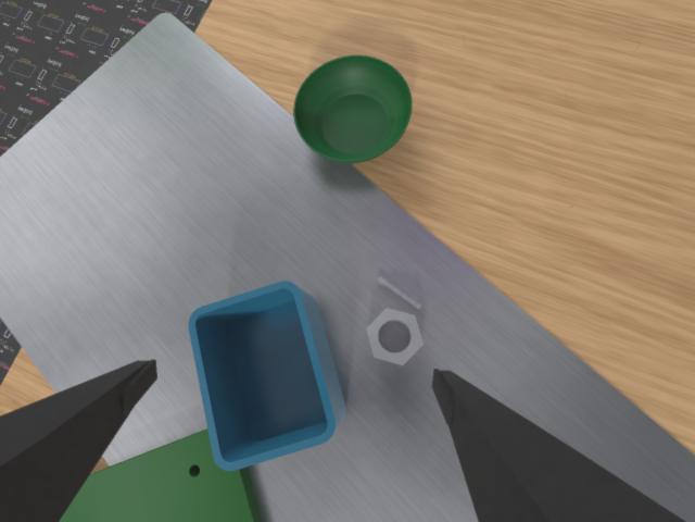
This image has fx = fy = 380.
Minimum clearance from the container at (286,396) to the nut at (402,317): 3 cm
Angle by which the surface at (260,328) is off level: 0 deg
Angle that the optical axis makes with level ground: 76 deg
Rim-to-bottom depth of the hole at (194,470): 1 cm
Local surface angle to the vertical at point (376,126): 90 deg
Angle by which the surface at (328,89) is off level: 44 deg
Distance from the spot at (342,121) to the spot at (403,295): 14 cm
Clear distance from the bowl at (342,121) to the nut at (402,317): 10 cm
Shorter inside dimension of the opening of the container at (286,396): 6 cm
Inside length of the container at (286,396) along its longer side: 8 cm
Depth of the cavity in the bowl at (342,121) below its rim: 2 cm
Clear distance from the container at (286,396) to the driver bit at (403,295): 4 cm
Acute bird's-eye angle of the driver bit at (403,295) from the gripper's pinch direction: 35 deg
